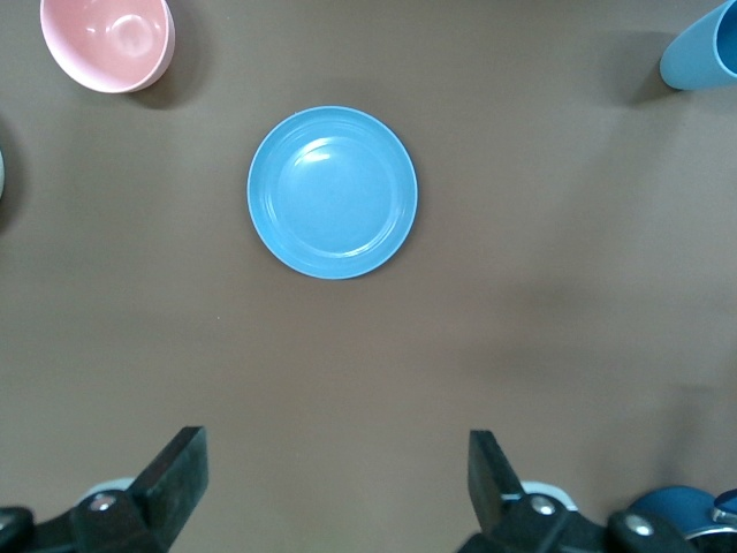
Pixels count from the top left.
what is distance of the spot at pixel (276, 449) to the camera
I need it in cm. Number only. 61.1
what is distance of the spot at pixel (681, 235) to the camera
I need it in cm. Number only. 53.3
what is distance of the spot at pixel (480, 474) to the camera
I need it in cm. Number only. 13.0
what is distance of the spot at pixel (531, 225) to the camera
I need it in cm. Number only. 53.8
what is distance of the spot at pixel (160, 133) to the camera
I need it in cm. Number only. 53.2
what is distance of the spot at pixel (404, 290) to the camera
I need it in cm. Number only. 56.0
